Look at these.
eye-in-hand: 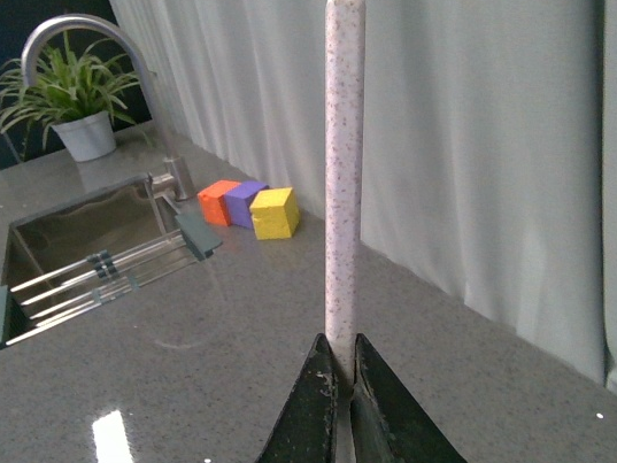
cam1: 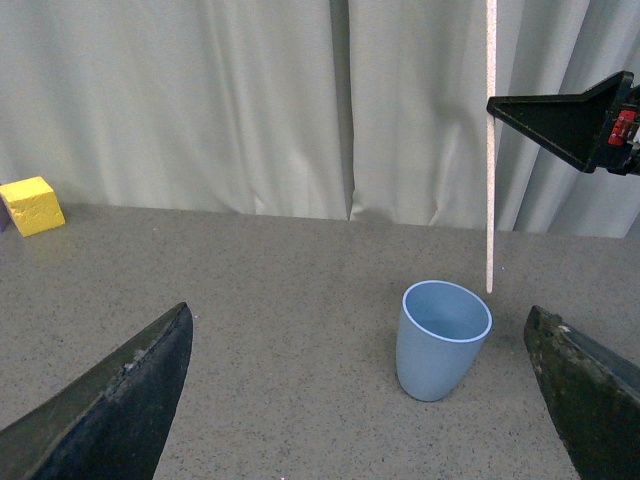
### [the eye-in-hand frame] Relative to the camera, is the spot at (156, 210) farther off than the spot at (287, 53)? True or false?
True

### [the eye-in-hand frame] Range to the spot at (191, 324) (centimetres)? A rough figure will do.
59 cm

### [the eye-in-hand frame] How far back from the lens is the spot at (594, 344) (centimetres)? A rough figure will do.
39 cm

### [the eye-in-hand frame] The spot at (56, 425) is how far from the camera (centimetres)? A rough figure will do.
48 cm

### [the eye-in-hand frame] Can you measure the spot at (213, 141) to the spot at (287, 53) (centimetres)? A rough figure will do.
60 cm

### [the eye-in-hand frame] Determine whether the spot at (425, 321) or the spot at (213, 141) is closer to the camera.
The spot at (425, 321)

